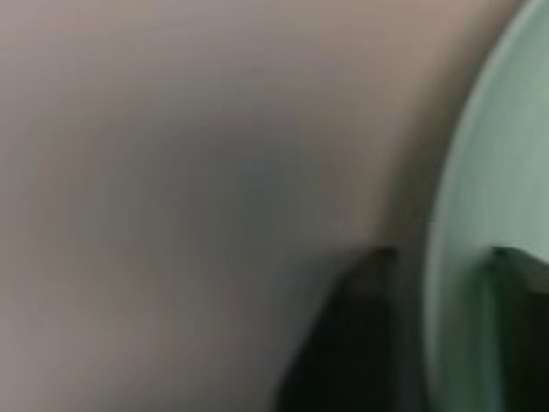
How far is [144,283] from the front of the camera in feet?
0.42

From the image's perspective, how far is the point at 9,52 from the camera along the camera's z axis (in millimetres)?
139

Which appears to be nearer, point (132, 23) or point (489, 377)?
point (489, 377)

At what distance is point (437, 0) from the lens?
139 millimetres

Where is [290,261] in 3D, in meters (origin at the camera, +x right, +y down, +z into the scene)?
(0.003, 0.010, 0.128)

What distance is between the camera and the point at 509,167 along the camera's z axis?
11.7cm

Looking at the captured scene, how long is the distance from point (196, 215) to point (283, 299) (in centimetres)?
2.2

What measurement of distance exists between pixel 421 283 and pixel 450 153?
0.02 metres

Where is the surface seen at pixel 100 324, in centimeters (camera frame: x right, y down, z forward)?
(-3.0, 2.0, 12.7)

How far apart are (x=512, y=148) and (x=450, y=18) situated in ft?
0.12

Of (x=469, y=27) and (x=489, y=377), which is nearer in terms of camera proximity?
(x=489, y=377)

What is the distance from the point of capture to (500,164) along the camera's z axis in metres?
0.12

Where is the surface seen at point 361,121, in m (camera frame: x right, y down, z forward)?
(0.017, -0.016, 0.134)

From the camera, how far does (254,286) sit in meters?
0.13

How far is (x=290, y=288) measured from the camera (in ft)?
0.42

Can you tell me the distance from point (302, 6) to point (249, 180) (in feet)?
0.12

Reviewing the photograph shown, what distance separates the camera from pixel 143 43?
0.14m

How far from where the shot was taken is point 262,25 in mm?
139
